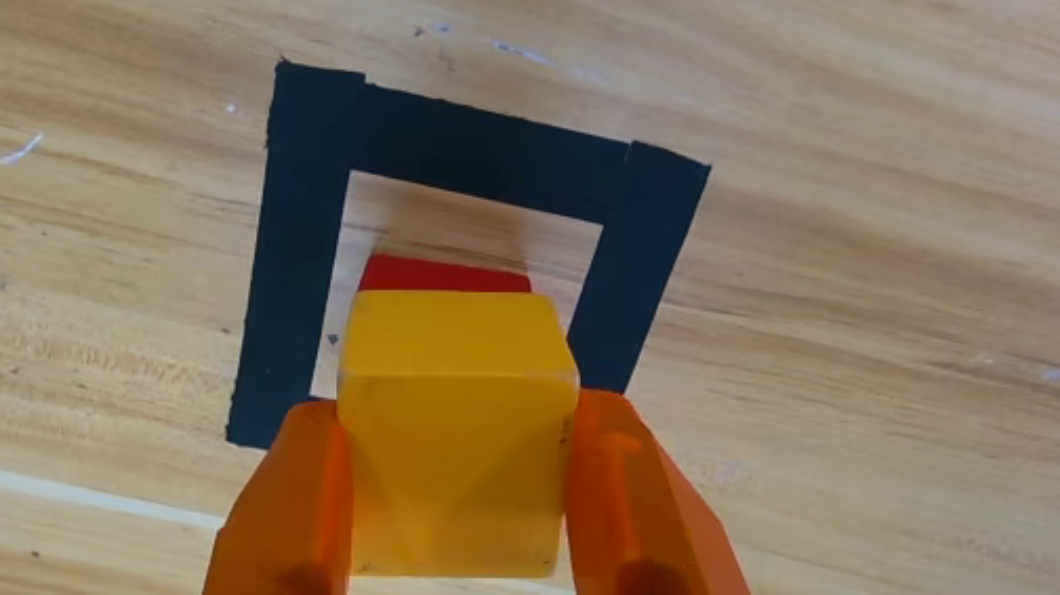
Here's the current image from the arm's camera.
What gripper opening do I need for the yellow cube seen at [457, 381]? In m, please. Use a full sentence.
The yellow cube seen at [457, 381] is roughly 0.036 m across.

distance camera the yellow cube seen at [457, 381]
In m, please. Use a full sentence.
As far as I can tell, the yellow cube seen at [457, 381] is 0.131 m from the camera.

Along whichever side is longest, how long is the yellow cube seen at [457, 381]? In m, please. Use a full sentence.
The estimate for the length of the yellow cube seen at [457, 381] is 0.052 m.

